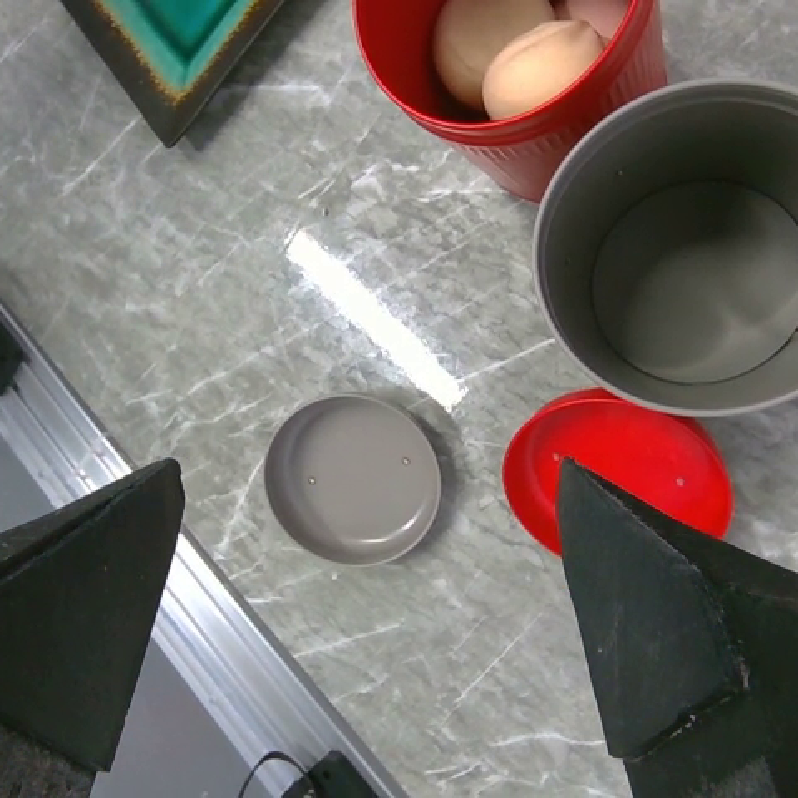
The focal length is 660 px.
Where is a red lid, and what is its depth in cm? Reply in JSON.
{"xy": [659, 456], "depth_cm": 33.5}
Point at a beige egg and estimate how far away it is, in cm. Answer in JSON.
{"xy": [472, 29], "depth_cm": 28.9}
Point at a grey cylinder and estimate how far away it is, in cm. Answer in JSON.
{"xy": [720, 228], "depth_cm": 32.9}
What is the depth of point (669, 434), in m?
0.323
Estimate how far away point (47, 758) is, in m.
0.094
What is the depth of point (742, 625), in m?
0.068
